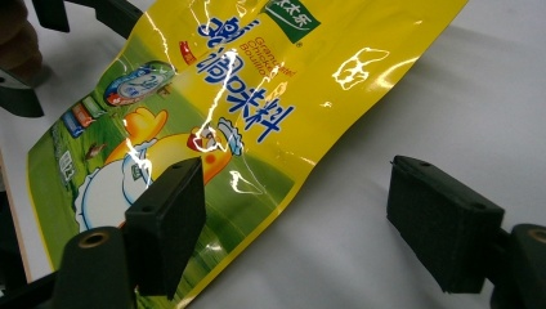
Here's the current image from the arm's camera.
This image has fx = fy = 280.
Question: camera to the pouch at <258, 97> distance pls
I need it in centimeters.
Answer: 12.1 cm

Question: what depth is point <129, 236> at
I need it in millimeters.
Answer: 63 mm

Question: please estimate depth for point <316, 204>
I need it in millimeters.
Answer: 115 mm

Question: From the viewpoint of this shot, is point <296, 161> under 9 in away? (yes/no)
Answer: yes

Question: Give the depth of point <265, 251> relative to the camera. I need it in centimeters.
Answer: 11.1 cm

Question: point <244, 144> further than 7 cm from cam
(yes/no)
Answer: yes

